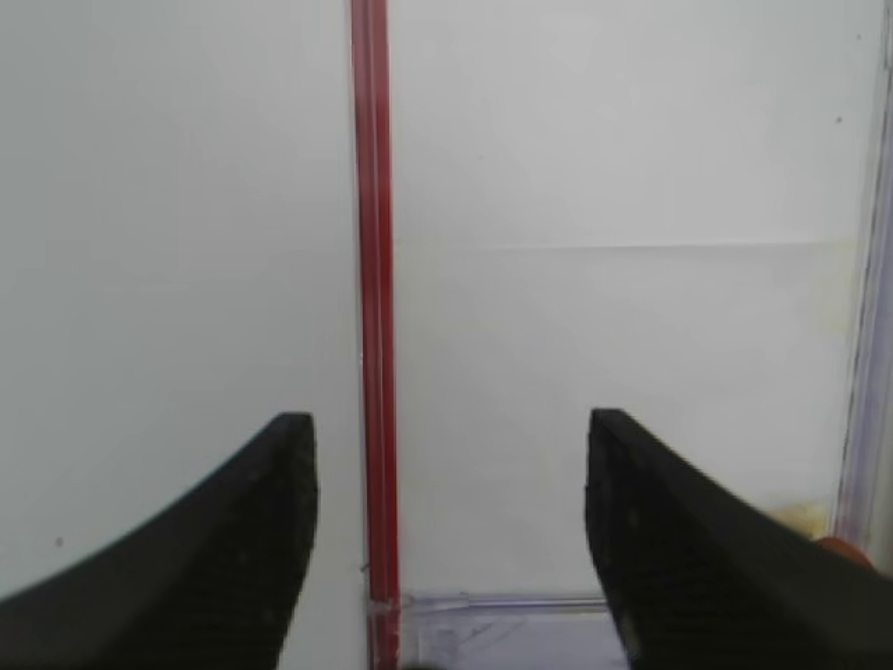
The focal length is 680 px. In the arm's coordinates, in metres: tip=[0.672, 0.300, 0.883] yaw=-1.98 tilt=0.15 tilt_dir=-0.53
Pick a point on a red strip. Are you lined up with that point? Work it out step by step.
Red strip: pixel (383, 621)
Going straight down, the gripper lands at: (441, 316)
Error right in the image ~ -0.022 m
Error up in the image ~ -0.114 m
Image right, in the arm's axes = (cos(yaw), sin(yaw)) = (cos(-1.98), sin(-1.98)) = (-0.398, -0.917)
Image up, in the arm's axes = (-sin(yaw), cos(yaw)) = (0.917, -0.398)
Move = error right * image right + error up * image up = -0.022 * (-0.398, -0.917) + (-0.114) * (0.917, -0.398) = (-0.096, 0.066) m
Goal = tip + move = (0.672, 0.300) + (-0.096, 0.066) = (0.576, 0.366) m
Distance to move = sqrt((-0.096)**2 + 0.066**2) = 0.116 m
Lined up (within 0.02 m)? 0.116 >= 0.02, so no
